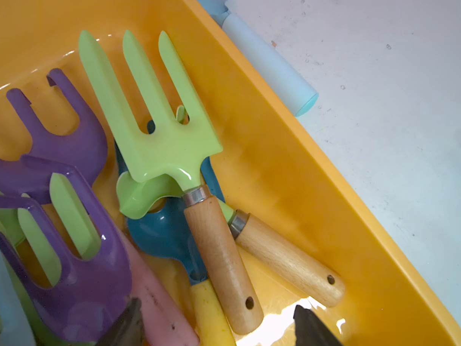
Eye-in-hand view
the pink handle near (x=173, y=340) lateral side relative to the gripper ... Left.
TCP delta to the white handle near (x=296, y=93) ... 2.9 inches right, 2.0 inches up, 6.9 inches forward.
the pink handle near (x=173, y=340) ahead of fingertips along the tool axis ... 1.1 inches.
